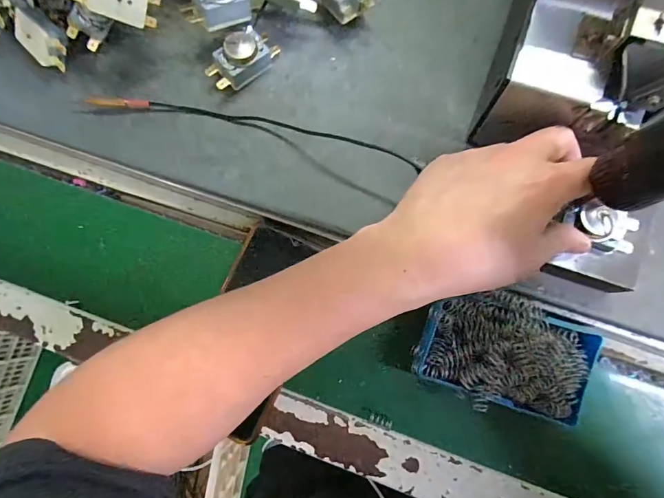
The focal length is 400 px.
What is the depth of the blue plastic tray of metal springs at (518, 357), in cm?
29.4
